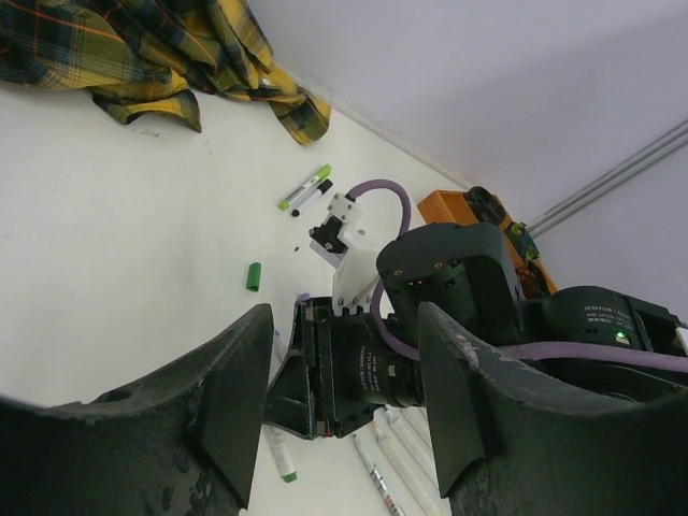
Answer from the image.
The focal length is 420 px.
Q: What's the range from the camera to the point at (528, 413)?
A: 5.9 centimetres
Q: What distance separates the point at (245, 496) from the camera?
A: 10.8 centimetres
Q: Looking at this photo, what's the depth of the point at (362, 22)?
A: 63.5 centimetres
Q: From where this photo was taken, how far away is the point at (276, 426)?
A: 33.5 centimetres
